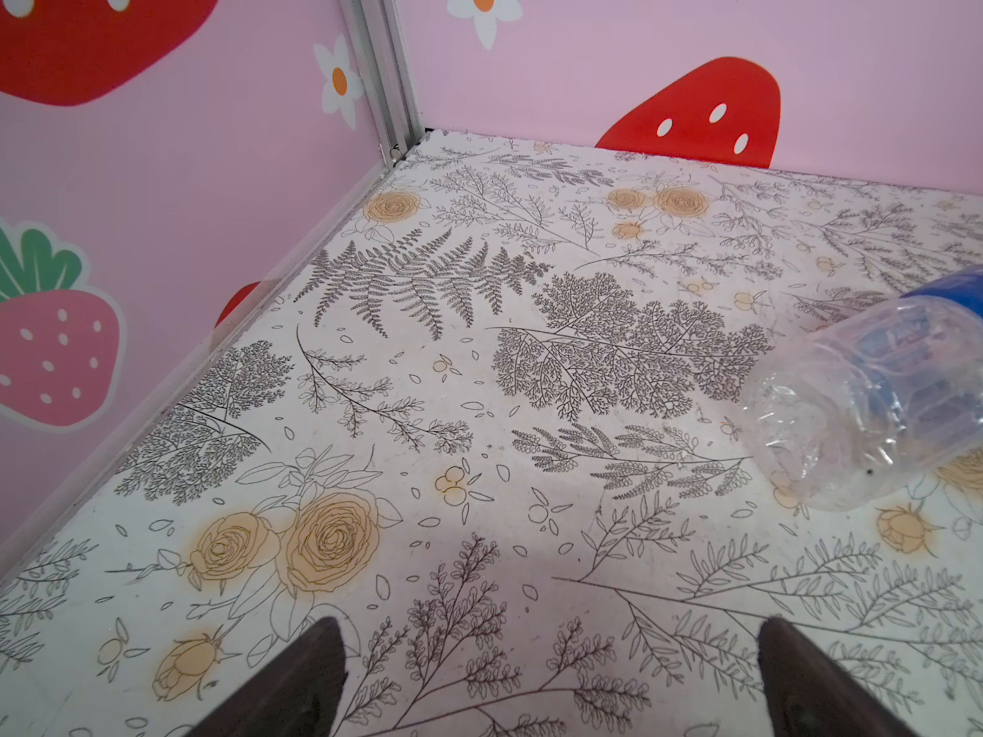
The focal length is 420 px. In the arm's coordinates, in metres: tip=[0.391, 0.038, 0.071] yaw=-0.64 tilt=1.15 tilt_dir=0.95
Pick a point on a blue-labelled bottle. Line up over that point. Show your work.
Blue-labelled bottle: pixel (881, 396)
Spot straight below the gripper: (557, 688)
Offset right in the picture ≈ 0.112 m
Offset up in the picture ≈ 0.070 m
Picture right, in the arm's axes = (cos(yaw), sin(yaw)) = (cos(-0.64), sin(-0.64)) = (0.802, -0.597)
Picture up, in the arm's axes = (-sin(yaw), cos(yaw)) = (0.597, 0.802)
Move = offset right × picture right + offset up × picture up = 0.112 × (0.802, -0.597) + 0.070 × (0.597, 0.802) = (0.132, -0.011) m
Goal = tip + move = (0.391, 0.038) + (0.132, -0.011) = (0.523, 0.027) m
Distance to move = √(0.132² + (-0.011)²) = 0.132 m
Lined up before moving (within 0.02 m)? 0.132 ≥ 0.02, so no
